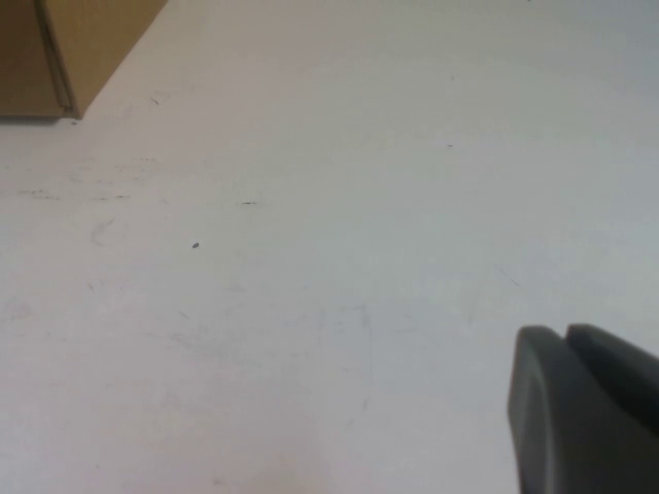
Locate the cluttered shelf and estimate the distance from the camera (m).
Not visible.
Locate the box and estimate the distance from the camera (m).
(61, 53), 0.434 metres
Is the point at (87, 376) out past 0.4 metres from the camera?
No.
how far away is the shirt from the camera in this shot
Not visible.
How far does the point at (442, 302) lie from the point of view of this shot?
0.313 metres.
